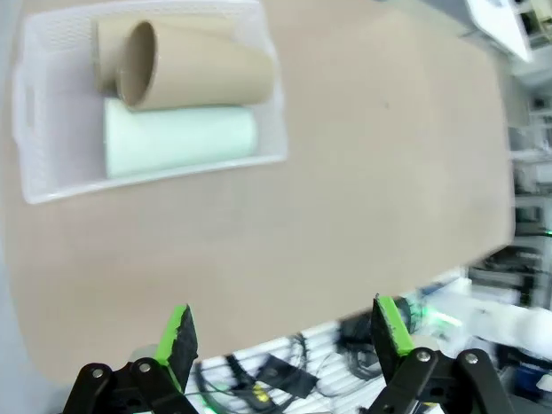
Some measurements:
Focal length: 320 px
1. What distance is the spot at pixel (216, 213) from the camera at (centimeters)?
40.5 cm
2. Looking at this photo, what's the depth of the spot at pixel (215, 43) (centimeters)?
28.0 cm
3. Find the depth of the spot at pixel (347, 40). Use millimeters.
494 mm
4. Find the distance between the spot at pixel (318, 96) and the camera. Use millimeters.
469 mm
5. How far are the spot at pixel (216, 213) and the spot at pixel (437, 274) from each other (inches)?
19.0 in
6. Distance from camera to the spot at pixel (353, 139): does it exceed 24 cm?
yes
